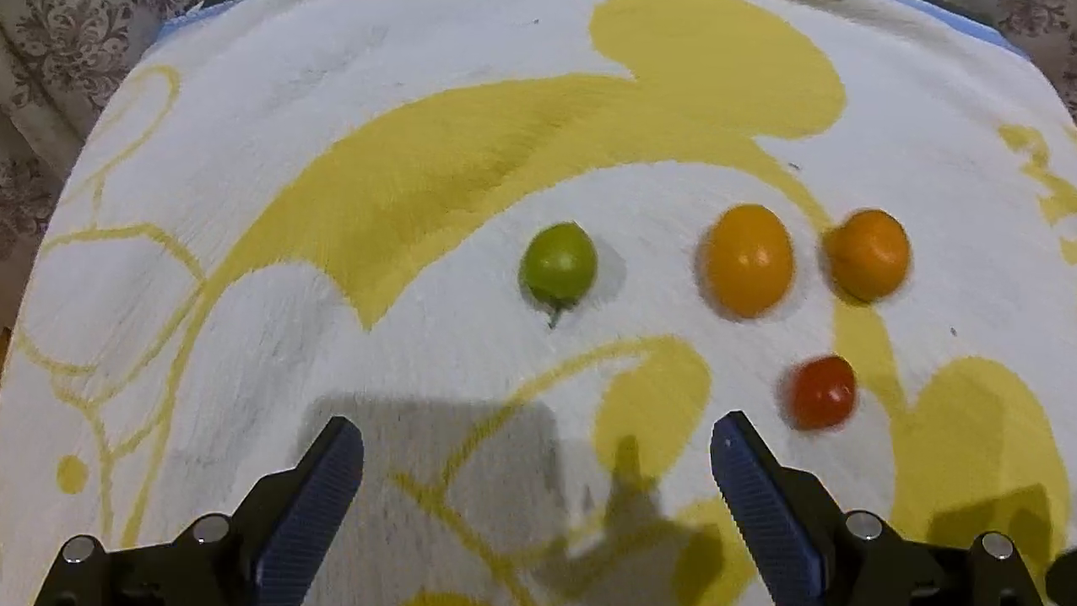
(1) Would shifting the green tomato at x=558, y=270 a little to the right in the picture bring it closer to the red tomato at x=825, y=385 there?
Solution: yes
(2) From the viewpoint of someone standing in front of the camera but facing toward the lens, on which side, left or right, does the red tomato at x=825, y=385 sit relative to the green tomato at x=558, y=270?
Solution: left
(3) A caption banner slides in from one edge of the photo. From which edge, bottom or top, must it come to cover the smooth orange fruit at x=750, y=259 before the red tomato at x=825, y=385?
Solution: top
(4) Dragging the smooth orange fruit at x=750, y=259 to the left in the image: toward the centre or away from the centre?
Solution: toward the centre
